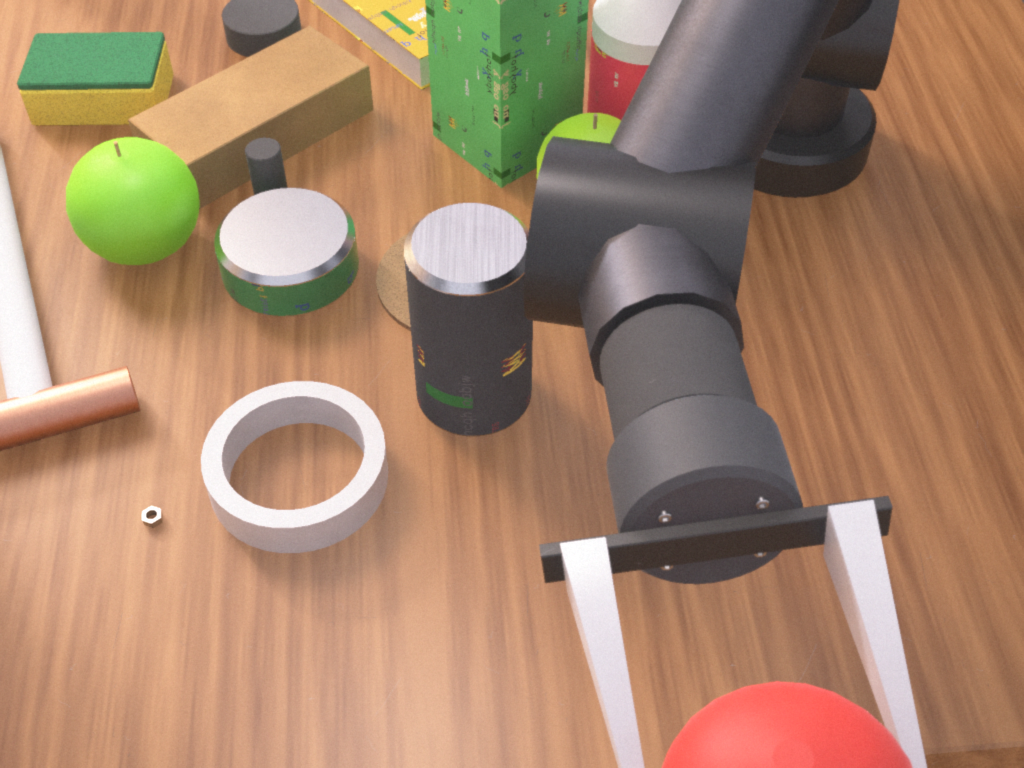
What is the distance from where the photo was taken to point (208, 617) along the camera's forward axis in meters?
0.647

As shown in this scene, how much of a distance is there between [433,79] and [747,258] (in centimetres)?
23.8

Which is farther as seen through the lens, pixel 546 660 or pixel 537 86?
pixel 537 86

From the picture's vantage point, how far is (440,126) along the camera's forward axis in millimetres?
874

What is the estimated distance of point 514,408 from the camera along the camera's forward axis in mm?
712

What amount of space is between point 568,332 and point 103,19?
471 millimetres

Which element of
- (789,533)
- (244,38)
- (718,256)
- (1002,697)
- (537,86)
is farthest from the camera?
(244,38)

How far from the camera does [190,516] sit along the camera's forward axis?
27.02 inches

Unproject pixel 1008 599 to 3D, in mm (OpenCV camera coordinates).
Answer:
(253, 110, 654)

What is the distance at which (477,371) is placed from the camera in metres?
0.673

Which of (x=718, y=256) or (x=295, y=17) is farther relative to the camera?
(x=295, y=17)

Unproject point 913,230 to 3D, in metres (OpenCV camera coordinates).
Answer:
(0.259, -0.099, 0.828)

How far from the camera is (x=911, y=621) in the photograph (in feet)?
2.119

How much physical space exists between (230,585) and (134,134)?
0.343 meters

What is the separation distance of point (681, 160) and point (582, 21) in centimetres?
29.8

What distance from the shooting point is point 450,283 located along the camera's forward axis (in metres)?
0.629

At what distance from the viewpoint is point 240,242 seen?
0.771 meters
